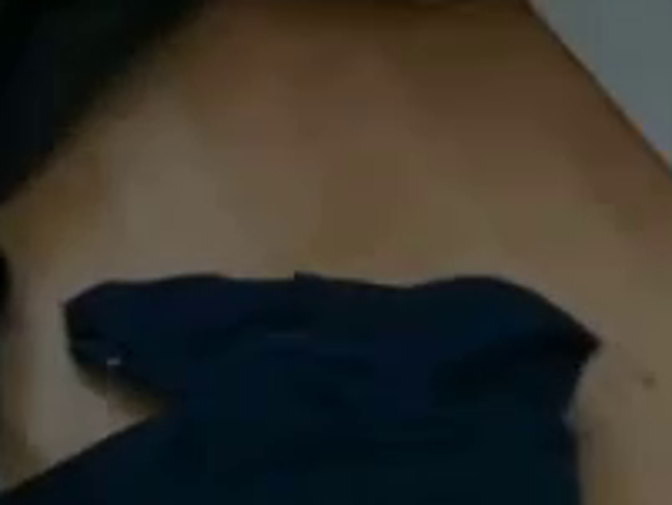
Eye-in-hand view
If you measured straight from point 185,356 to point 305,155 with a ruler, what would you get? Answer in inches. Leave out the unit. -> 4.8
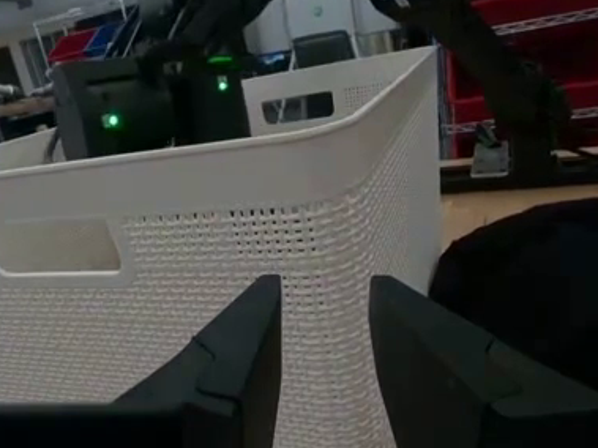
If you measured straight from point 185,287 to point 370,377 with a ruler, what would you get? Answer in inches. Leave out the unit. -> 3.0
